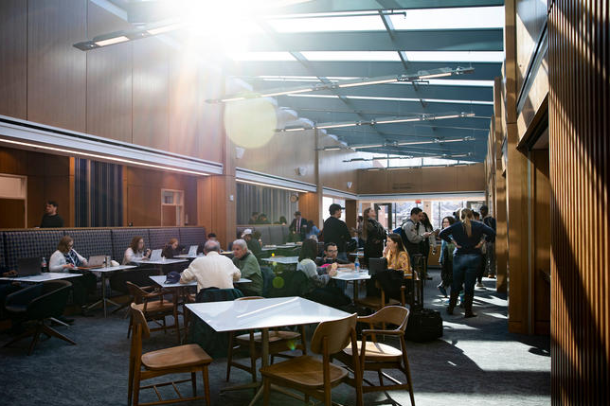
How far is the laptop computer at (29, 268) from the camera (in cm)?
587.1
